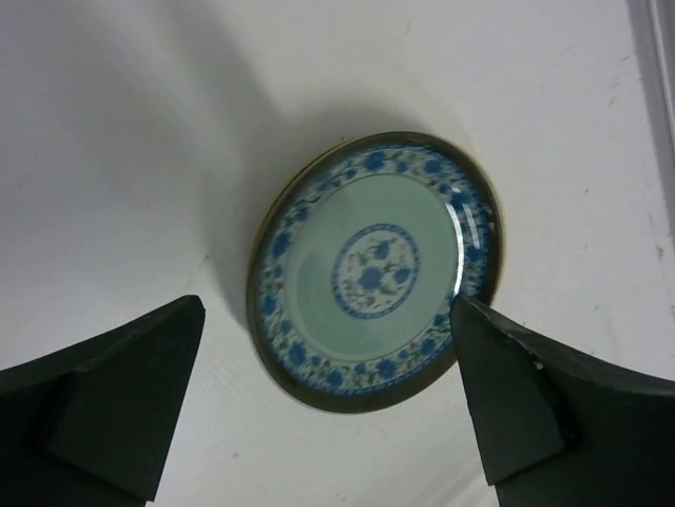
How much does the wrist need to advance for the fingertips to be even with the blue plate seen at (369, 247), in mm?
57
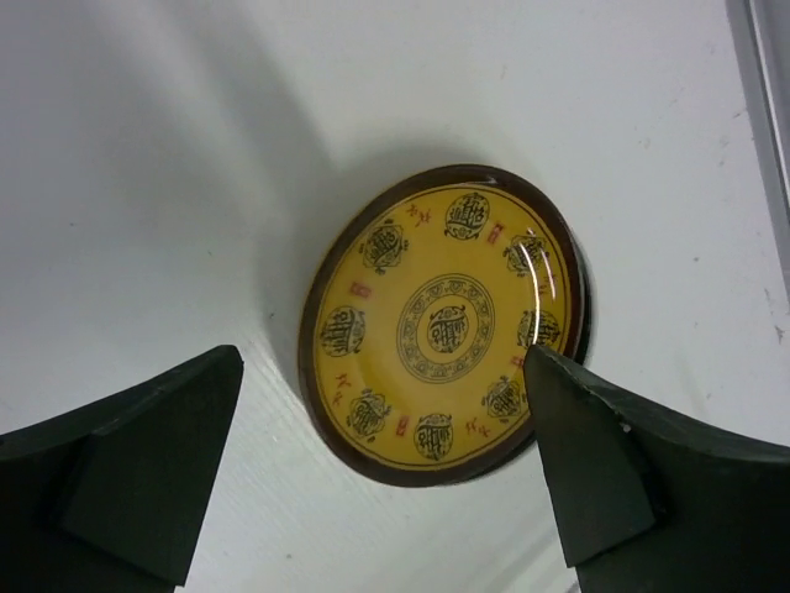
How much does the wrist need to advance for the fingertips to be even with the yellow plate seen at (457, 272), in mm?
73
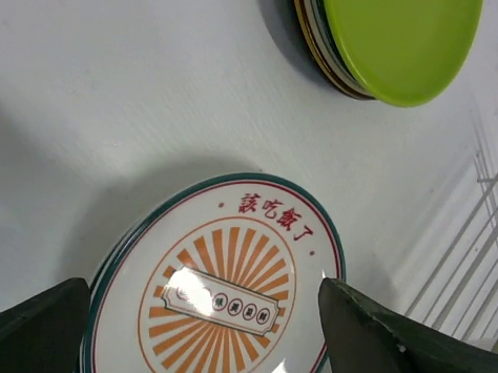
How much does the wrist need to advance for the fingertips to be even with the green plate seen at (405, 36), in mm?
184
